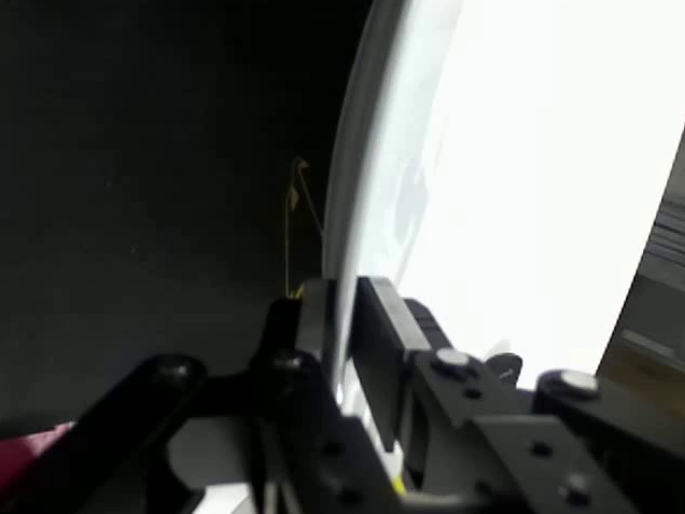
[request] Need depth of pixel (209,117) from the camera. (in cm) No need to be exact. Return JSON.
[reply] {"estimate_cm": 20}
[request] What's the distance to pixel (92,292) from the camera position (cm)? No need to be exact. Return JSON.
[reply] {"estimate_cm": 19}
[request] Which lies at the greater depth: pixel (544,403) or pixel (192,25)? Return JSON.
[reply] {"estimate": "pixel (192,25)"}
[request] Depth reading at pixel (343,478) (cm)? No need to be exact. Return JSON.
[reply] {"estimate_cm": 9}
[request] What's the range from the camera to pixel (35,266) (cm)? No need to be exact. Return JSON.
[reply] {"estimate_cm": 17}
[request] Say the depth of pixel (19,341). (in cm) No need to be exact. Return JSON.
[reply] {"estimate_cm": 18}
[request] how far pixel (343,478) from pixel (92,292)
(in cm) No need to be exact. Return JSON.
[reply] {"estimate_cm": 12}
